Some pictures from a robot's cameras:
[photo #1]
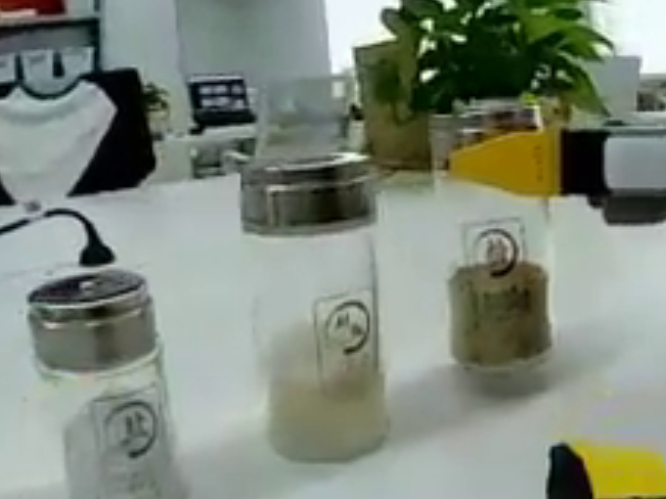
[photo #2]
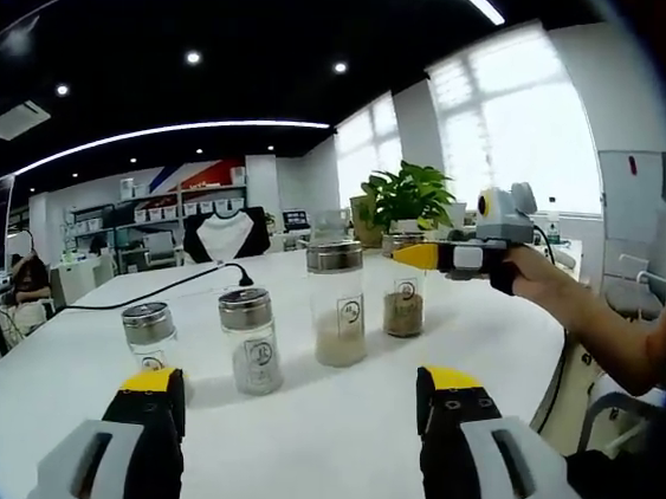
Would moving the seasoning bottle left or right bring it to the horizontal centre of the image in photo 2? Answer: right
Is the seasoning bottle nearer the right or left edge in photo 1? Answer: right
